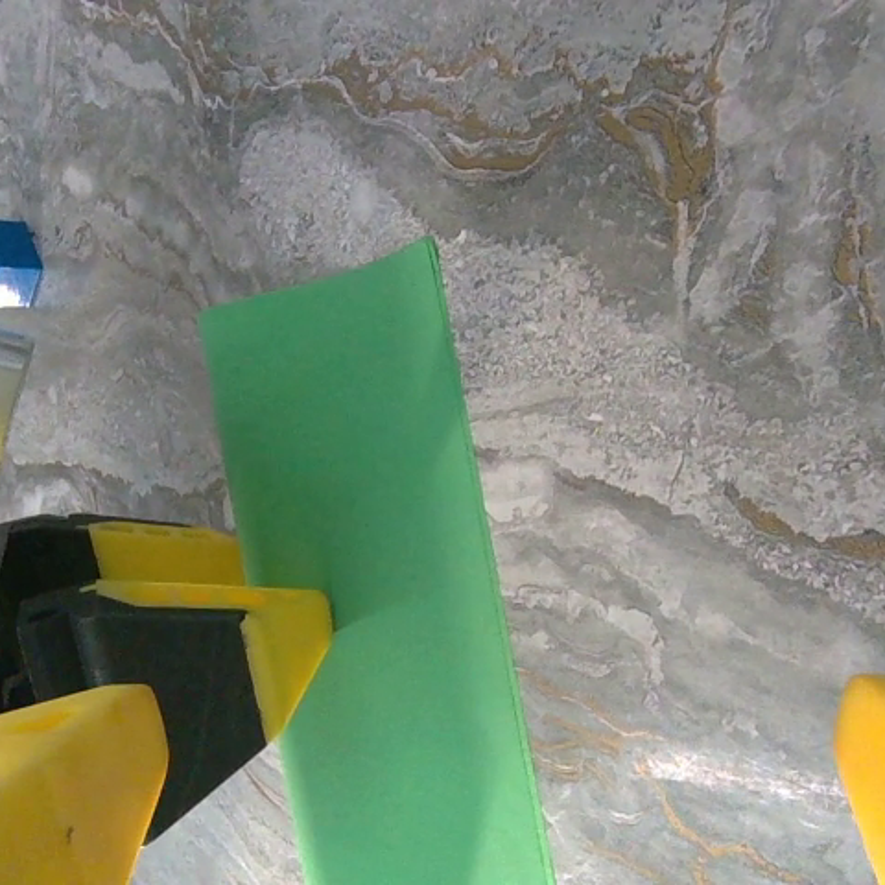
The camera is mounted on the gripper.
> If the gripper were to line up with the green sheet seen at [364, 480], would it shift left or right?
It's left for the green sheet seen at [364, 480].
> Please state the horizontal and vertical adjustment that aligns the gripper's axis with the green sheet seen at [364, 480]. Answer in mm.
Move 38 mm left and 27 mm down.
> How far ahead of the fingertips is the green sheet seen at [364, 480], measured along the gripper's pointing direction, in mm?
About 116 mm along the axis.
